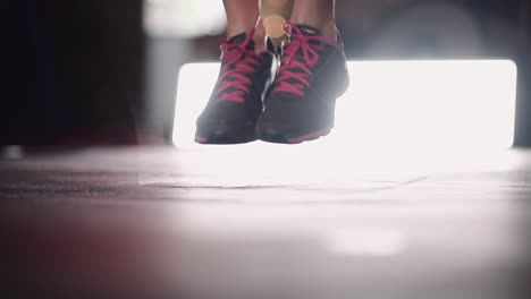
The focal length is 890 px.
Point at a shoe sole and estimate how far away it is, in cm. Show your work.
Position in the image: (297, 138)
Opposite edges: (259, 138), (329, 133)
Size in the image = √((329 − 259)² + (138 − 133)²) = 70 px
Actual size ≈ 9.3 cm
Depth = focal length × actual size ÷ size in the image = 890 × 9.3 ÷ 70 = 118.2 cm
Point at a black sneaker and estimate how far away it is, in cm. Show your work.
Position in the image: (304, 88)
Opposite edges: (286, 143), (321, 36)
Size in the image = √((321 − 286)² + (143 − 36)²) = 113 px
Actual size ≈ 15.4 cm
Depth = focal length × actual size ÷ size in the image = 890 × 15.4 ÷ 113 = 121.3 cm
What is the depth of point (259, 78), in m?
1.26
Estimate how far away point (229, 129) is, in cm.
119.1
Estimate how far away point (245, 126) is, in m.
1.21
